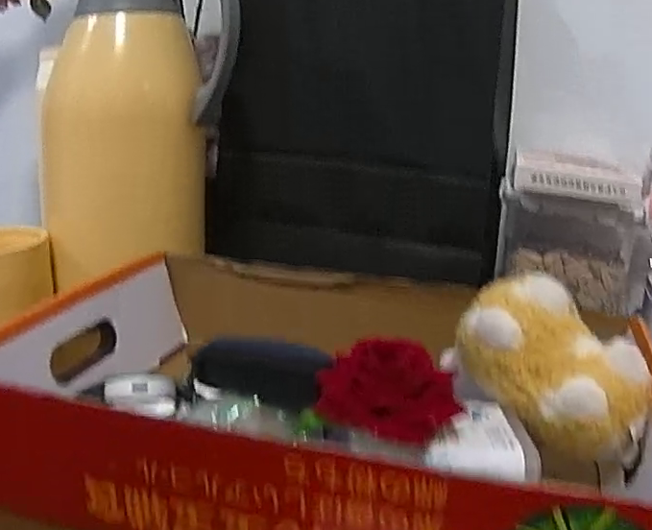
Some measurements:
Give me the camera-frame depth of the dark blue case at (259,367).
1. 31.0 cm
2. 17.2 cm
1.
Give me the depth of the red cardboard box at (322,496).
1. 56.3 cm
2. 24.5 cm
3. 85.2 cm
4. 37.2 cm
2.
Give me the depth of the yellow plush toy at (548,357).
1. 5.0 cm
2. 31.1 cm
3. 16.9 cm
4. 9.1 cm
2.
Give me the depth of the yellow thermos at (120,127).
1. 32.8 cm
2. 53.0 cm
2.
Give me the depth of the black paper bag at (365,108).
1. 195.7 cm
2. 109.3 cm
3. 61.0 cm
3.
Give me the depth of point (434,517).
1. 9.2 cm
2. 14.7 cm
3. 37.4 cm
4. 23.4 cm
4.
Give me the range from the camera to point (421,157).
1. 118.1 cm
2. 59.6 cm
2.
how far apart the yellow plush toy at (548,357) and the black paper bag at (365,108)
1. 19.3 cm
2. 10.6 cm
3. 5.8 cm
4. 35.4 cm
4.
